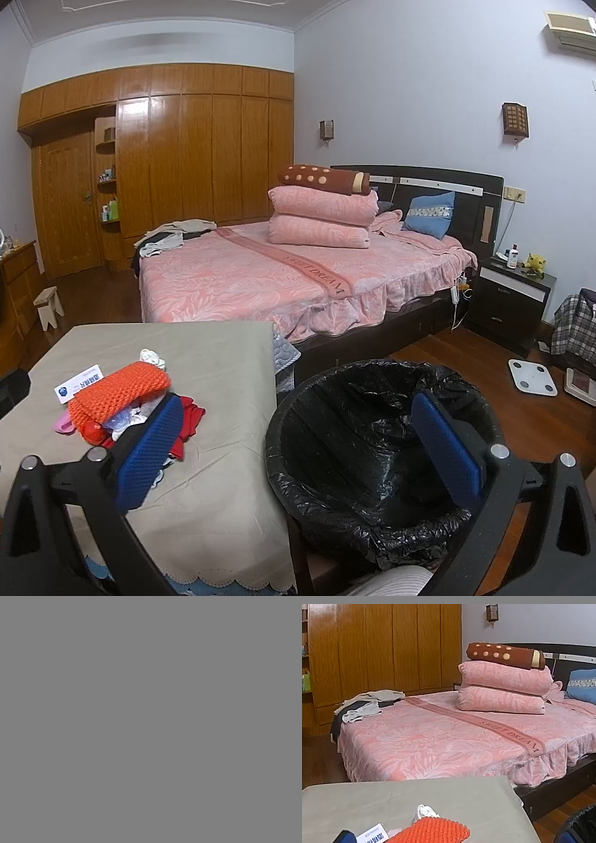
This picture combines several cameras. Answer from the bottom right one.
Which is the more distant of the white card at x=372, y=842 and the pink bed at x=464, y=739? The pink bed.
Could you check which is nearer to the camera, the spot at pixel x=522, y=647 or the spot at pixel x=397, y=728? The spot at pixel x=397, y=728.
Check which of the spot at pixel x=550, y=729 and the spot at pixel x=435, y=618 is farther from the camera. The spot at pixel x=435, y=618.
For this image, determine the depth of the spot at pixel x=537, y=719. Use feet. About 4.8 ft.
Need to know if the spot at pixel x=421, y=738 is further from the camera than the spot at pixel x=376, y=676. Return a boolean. False
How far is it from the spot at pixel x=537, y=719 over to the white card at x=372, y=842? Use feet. About 4.4 ft.
